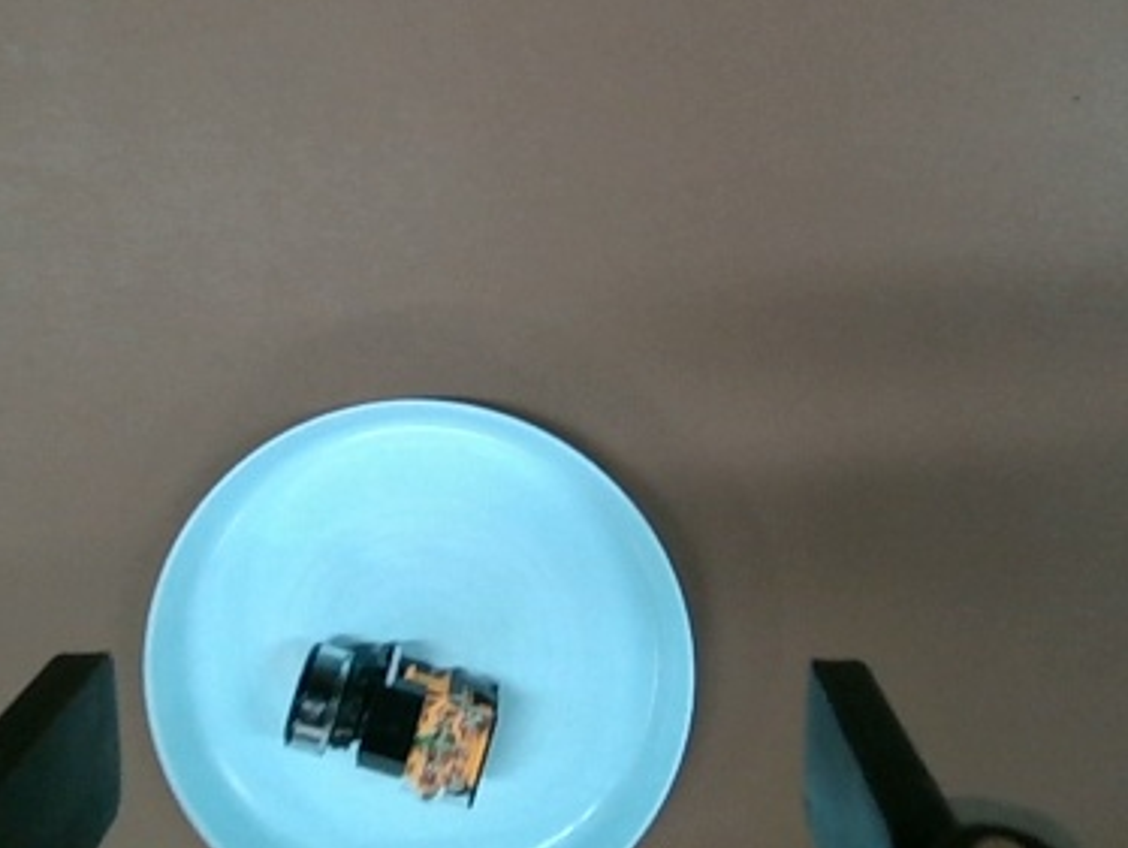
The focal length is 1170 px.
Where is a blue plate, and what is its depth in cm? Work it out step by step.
Position in the image: (435, 526)
Edges: (146, 672), (692, 672)
Apparent size = 692 - 146 = 546 px
Actual size: about 18.6 cm
Depth = focal length * actual size / apparent size = 1170 * 18.6 / 546 = 39.9 cm
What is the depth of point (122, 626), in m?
0.41
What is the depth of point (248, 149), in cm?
40.8
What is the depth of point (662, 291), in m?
0.41
